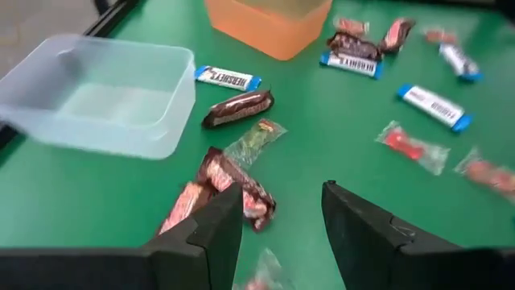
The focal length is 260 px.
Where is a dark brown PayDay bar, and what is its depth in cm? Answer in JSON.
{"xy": [251, 103], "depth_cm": 31.3}
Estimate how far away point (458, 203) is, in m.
0.27
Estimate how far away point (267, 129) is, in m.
0.31
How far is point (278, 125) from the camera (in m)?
0.33
